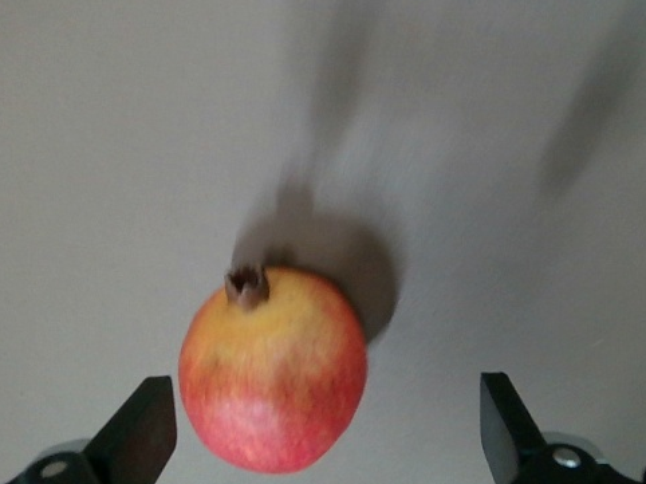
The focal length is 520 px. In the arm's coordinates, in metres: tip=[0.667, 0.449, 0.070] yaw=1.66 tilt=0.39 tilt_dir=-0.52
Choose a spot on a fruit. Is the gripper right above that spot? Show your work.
Fruit: pixel (274, 369)
Going straight down, the gripper lands at: (369, 274)
Offset right in the image ~ -0.022 m
Offset up in the image ~ -0.005 m
Image right, in the arm's axes = (cos(yaw), sin(yaw)) = (cos(1.66), sin(1.66)) = (-0.089, 0.996)
Image up, in the arm's axes = (-sin(yaw), cos(yaw)) = (-0.996, -0.089)
Move = offset right * image right + offset up * image up = -0.022 * (-0.089, 0.996) + (-0.005) * (-0.996, -0.089) = (0.007, -0.021) m
New position = tip + move = (0.667, 0.449) + (0.007, -0.021) = (0.674, 0.428) m
Distance to move = sqrt(0.007**2 + (-0.021)**2) = 0.022 m
Lined up (within 0.02 m)? 0.022 >= 0.02, so no
